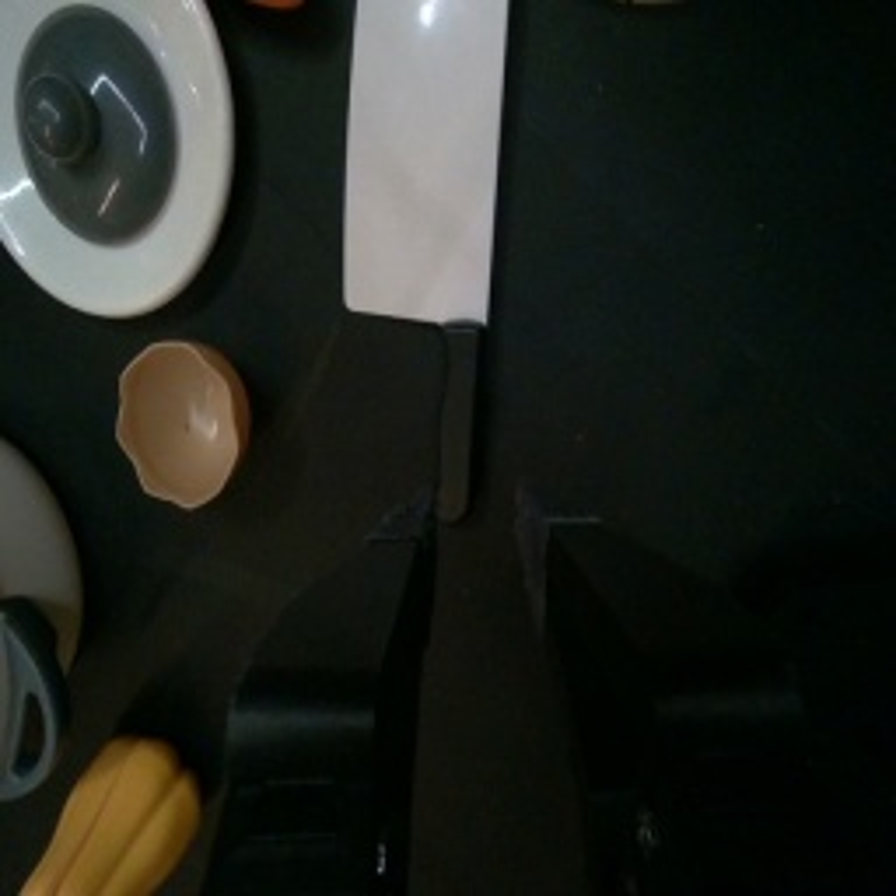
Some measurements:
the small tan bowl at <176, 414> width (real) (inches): 1.8
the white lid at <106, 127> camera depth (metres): 0.184
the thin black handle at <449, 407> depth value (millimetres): 203
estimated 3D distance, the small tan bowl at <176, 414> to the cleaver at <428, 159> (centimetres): 11.4
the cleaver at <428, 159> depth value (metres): 0.191
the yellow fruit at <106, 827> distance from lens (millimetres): 211
